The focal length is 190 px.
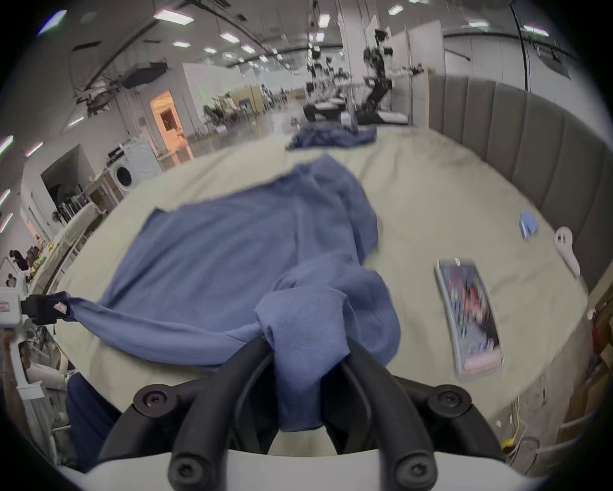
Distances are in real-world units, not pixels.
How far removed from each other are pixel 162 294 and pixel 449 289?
400 mm

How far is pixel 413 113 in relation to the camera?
240.6 centimetres

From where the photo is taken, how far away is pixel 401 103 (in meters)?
2.67

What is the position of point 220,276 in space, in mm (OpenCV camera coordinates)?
(-119, 42, 240)

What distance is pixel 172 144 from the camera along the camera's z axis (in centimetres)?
523.8

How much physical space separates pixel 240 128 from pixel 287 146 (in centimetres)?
524.6

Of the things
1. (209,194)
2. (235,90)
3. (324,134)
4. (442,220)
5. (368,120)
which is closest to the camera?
(442,220)

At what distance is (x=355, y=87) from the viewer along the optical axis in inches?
113.51

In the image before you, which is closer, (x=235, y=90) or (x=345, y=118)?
(x=345, y=118)

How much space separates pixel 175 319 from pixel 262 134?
388.2 cm

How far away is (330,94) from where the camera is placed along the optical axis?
10.420ft

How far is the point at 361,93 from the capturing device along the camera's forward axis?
315.1 centimetres

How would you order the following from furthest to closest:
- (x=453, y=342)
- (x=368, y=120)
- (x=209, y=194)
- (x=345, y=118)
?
(x=345, y=118) > (x=368, y=120) > (x=209, y=194) > (x=453, y=342)

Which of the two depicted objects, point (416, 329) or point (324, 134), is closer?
point (416, 329)

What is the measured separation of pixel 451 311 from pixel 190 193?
0.65 meters

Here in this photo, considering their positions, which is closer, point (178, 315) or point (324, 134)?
point (178, 315)

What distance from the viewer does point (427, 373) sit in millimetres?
132

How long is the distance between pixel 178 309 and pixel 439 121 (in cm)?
122.6

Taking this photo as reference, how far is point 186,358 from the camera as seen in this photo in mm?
146

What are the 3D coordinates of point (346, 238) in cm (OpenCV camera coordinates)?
(5.3, -0.9, 24.7)

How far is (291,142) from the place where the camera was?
26.17 inches

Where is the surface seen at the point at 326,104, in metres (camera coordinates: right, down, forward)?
(0.436, -2.871, 3.180)

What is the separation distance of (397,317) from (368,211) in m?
0.16
